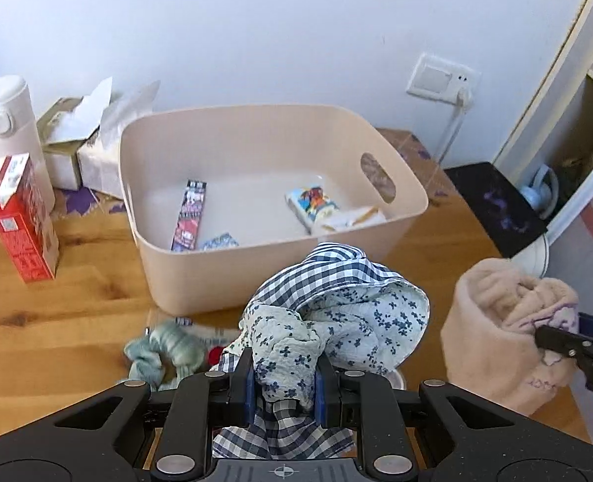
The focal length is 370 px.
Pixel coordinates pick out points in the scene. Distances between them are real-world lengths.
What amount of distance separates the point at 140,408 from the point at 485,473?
3.12 inches

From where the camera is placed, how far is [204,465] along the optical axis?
58 mm

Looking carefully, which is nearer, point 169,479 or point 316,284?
point 169,479

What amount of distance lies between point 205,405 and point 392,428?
44 millimetres

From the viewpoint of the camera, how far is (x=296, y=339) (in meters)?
0.114

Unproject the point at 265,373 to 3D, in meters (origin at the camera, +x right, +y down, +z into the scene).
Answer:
(-0.010, 0.041, 0.110)

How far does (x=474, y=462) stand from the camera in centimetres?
5.4

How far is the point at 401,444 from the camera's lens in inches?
2.50

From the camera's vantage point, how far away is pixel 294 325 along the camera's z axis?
0.393 feet

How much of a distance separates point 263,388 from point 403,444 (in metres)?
0.057

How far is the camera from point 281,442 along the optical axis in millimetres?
109

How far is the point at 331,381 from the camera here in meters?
0.103

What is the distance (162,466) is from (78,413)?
32 millimetres

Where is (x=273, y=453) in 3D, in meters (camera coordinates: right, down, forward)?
(-0.008, 0.071, 0.109)

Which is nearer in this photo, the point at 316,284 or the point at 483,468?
the point at 483,468

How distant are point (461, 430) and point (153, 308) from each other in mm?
319

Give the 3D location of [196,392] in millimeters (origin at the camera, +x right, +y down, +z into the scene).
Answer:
(-25, 38, 85)

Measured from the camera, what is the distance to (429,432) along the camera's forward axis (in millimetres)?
77

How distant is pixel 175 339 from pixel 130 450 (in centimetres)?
23.9

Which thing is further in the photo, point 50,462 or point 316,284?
point 316,284

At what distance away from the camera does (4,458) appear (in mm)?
45
